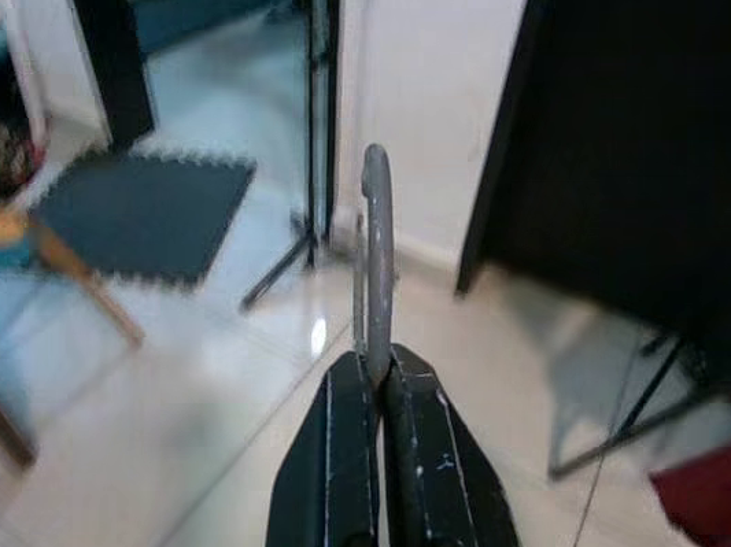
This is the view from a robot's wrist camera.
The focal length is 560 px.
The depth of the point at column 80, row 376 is 104.0 cm.
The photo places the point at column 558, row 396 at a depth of 110.6 cm.
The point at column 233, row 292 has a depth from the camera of 121.2 cm.
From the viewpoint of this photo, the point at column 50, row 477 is 91.0 cm away.
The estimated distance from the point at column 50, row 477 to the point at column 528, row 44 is 105.7 cm.
